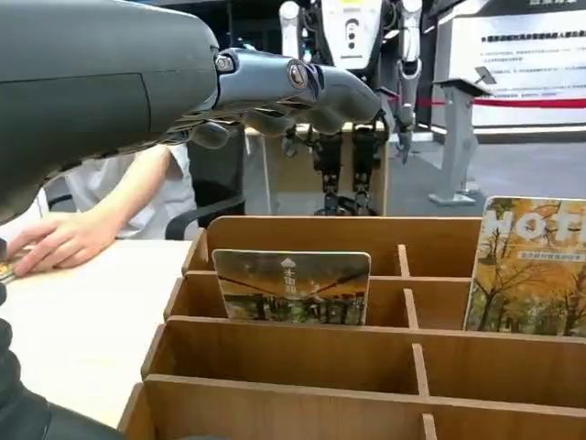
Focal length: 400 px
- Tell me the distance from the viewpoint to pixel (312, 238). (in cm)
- approx. 17.4 cm
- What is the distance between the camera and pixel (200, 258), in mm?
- approx. 173 mm
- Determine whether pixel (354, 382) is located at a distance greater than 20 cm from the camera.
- no
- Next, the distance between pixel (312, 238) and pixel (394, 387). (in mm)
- approx. 68 mm
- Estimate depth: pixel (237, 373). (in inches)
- approx. 5.7 in
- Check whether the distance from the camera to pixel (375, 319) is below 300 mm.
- yes
